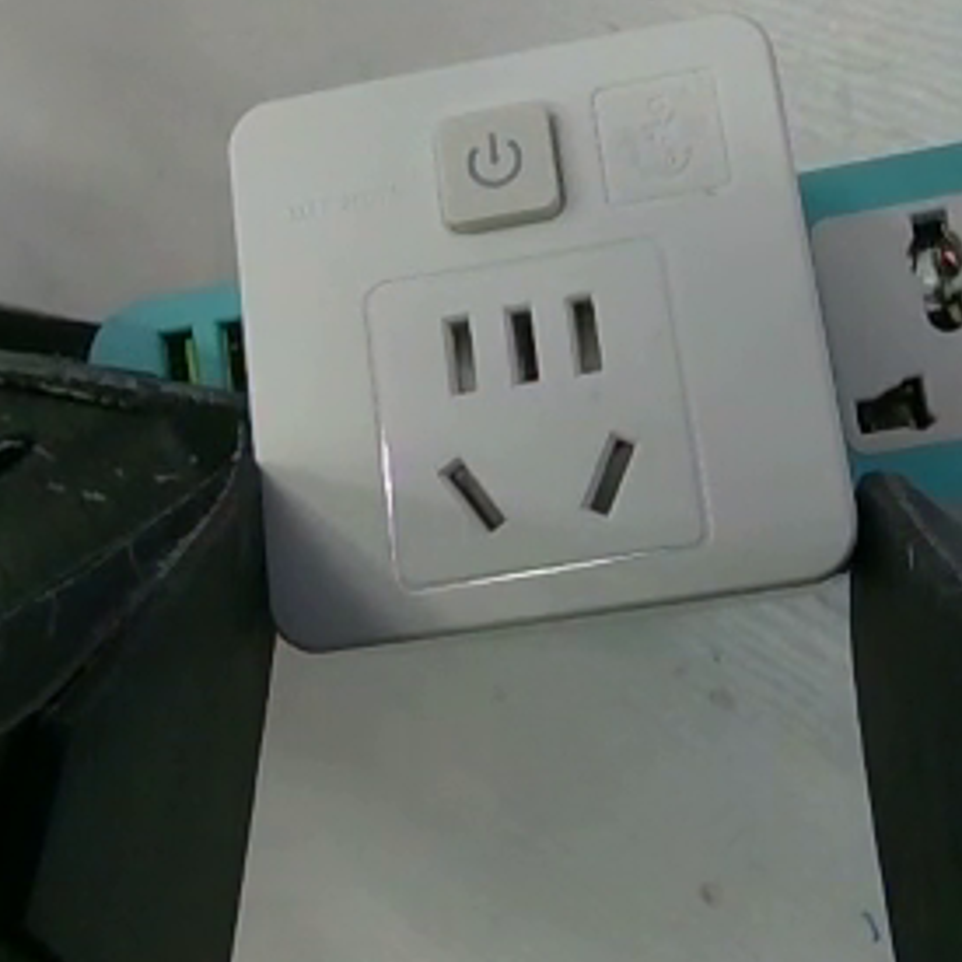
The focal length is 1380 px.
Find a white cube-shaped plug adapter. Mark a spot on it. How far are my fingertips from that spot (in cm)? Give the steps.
Where the fingertips would meet: pixel (564, 509), depth ~ 14.9 cm
White cube-shaped plug adapter: pixel (536, 358), depth ~ 13.6 cm
Forward = object depth - fingertip depth = 13.6 - 14.9 = -1.3 cm
Right of the fingertips ~ -0.3 cm
Down from the fingertips ~ -1.6 cm
Total distance = sqrt(forward**2 + right**2 + down**2) = sqrt((-1.3)**2 + (-0.3)**2 + (-1.6)**2) = 2.1 cm
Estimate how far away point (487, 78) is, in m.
0.143
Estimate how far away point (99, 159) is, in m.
0.356
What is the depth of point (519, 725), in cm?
27.8
